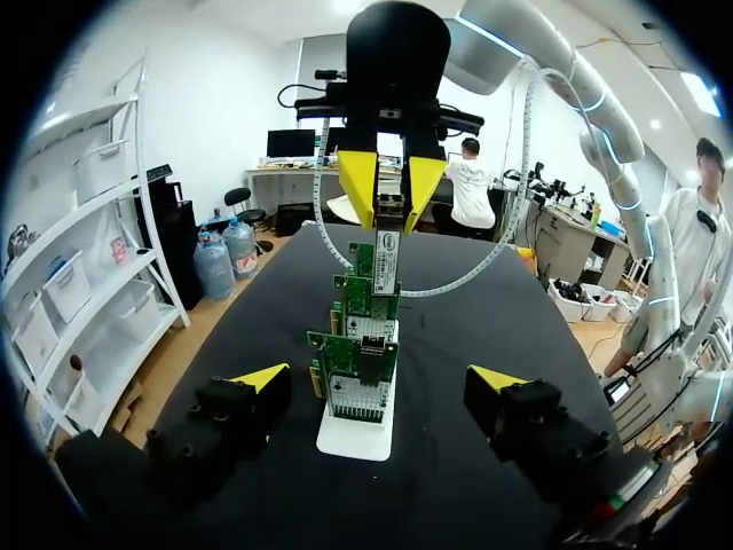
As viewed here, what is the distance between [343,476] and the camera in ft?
0.61

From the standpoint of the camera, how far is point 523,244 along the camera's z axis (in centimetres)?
205.9

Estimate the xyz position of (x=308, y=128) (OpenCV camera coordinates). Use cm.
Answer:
(-82.3, -180.6, 238.6)

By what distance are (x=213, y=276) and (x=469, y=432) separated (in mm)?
1690

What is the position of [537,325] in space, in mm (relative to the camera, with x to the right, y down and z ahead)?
(320, 91, 400)

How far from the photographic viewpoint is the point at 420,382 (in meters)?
0.30

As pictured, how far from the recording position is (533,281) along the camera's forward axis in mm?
543

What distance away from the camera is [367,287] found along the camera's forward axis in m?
0.23

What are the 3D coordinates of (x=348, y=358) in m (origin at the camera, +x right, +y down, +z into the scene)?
(-0.021, 0.058, 0.172)

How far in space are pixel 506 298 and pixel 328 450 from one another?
0.45 meters

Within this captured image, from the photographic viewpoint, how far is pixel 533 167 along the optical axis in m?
2.35

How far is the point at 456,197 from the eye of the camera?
200.2 cm

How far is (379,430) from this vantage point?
0.23 metres

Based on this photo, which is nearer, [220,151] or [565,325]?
[565,325]

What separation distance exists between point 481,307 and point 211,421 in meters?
0.47

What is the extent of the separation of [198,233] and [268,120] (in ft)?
6.28

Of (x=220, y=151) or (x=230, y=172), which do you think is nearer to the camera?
(x=220, y=151)

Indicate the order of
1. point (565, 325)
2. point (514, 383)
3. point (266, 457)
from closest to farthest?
1. point (514, 383)
2. point (266, 457)
3. point (565, 325)

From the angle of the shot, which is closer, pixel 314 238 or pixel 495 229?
pixel 314 238

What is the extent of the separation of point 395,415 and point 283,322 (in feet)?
0.76

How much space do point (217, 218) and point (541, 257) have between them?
2.88 m

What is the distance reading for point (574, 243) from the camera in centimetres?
146.0

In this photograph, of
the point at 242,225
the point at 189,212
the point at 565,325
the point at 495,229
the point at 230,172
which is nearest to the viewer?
the point at 565,325
